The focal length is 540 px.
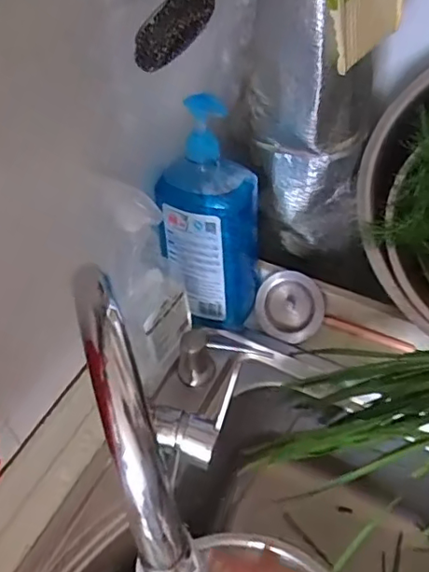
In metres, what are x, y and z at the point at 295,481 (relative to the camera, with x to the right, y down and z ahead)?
(0.103, 0.239, 0.747)

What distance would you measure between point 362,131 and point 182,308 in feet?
0.99

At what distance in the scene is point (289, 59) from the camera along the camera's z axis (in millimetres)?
548

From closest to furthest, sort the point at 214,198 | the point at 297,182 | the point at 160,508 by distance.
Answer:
the point at 160,508 < the point at 214,198 < the point at 297,182

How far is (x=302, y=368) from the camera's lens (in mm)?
671

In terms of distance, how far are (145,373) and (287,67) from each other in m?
0.38

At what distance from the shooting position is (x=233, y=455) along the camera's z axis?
753mm

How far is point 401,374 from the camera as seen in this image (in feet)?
1.67

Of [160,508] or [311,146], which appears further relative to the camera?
[311,146]

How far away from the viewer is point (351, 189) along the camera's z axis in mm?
659

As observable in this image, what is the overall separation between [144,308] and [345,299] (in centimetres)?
24.2

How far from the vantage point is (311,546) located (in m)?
0.73

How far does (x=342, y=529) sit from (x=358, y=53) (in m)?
0.56

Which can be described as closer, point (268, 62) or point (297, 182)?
point (268, 62)

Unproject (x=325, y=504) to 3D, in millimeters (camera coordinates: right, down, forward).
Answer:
(140, 265, 745)

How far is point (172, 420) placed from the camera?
0.56 m

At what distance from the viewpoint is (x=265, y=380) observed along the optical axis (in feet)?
2.21

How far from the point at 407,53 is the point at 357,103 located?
0.30 m

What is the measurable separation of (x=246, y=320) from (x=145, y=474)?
42.9 cm

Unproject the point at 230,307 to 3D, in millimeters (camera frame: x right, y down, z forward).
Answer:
(20, 22, 674)

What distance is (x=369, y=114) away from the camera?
0.62m

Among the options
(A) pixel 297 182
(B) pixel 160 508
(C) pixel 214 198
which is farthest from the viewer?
(A) pixel 297 182
